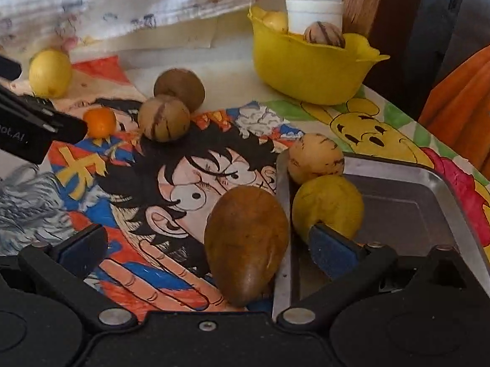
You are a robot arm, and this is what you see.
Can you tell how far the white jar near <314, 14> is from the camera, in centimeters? That's 36.8 cm.
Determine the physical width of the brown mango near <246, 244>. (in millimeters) roughly 50 mm
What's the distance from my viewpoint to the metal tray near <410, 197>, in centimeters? I'd say 27.1 cm.
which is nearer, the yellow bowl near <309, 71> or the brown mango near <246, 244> The brown mango.
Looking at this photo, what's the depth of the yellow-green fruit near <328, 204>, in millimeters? Looks like 195 mm.
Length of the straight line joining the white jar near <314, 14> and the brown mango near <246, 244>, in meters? roughly 0.328 m
